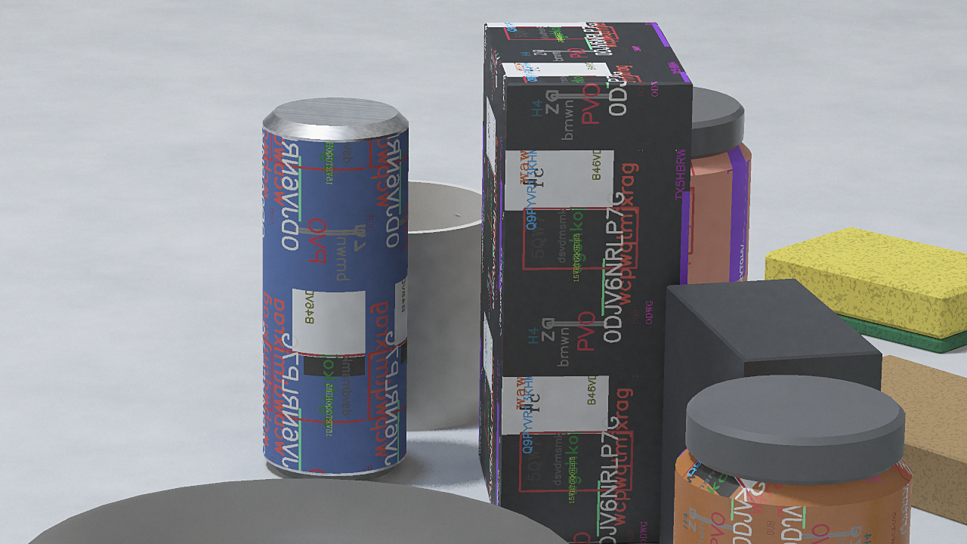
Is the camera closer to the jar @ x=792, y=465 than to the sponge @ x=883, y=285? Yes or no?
Yes.
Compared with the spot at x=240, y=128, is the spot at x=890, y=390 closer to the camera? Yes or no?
Yes.
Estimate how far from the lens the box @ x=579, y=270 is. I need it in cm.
About 133 cm.
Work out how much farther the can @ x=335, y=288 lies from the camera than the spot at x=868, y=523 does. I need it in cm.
About 24 cm.
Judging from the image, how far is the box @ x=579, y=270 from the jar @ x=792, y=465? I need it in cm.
About 20 cm.
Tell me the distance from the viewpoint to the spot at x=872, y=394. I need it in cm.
About 118 cm.
